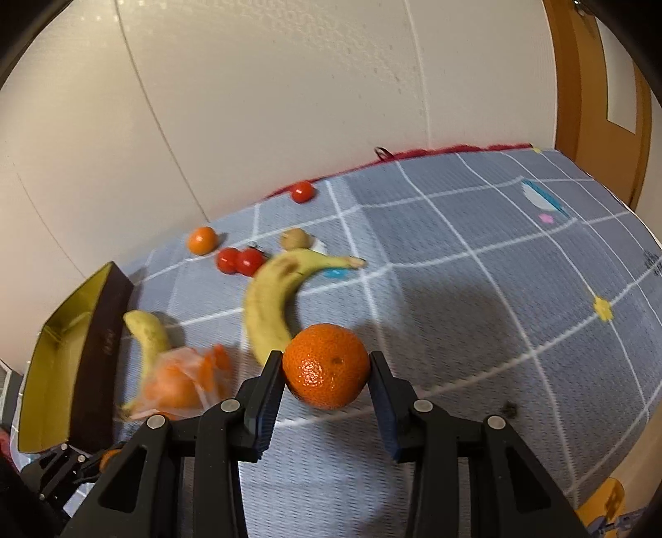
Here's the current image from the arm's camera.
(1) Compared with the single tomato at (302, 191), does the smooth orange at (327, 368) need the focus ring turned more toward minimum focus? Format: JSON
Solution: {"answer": "yes"}
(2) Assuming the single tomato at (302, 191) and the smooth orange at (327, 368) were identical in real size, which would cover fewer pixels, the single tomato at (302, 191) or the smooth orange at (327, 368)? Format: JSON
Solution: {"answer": "the single tomato"}
